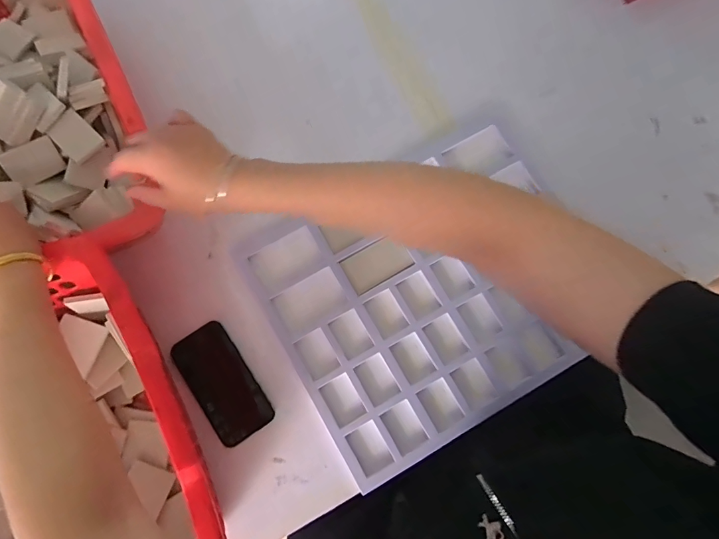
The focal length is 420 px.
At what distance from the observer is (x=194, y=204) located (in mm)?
354

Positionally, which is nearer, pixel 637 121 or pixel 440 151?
pixel 440 151

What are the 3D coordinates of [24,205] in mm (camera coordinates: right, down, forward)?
(-351, -67, 403)

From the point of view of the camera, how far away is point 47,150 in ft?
1.375

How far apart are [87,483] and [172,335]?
28.2 cm

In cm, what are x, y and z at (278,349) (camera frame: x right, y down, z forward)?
(-10.6, 10.3, 52.7)

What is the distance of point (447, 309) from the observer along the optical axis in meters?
0.560

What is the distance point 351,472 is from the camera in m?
0.508

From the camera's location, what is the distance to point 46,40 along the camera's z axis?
482mm

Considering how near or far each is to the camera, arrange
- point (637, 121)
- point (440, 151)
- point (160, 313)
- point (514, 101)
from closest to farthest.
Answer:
point (160, 313), point (440, 151), point (637, 121), point (514, 101)

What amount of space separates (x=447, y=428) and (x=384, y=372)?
0.101 m

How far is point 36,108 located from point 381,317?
1.524 feet

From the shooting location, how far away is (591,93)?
34.87 inches

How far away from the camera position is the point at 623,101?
33.67 inches

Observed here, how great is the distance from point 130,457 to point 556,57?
100.5 cm

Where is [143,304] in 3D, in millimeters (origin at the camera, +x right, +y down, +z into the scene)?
(-277, 45, 506)

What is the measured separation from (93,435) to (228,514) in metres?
0.289

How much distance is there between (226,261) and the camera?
545 millimetres

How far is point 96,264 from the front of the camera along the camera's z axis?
36.8 centimetres

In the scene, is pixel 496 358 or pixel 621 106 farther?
pixel 621 106

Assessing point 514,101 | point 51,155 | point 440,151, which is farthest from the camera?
point 514,101

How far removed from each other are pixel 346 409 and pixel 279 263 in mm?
206

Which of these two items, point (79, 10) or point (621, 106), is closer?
point (79, 10)
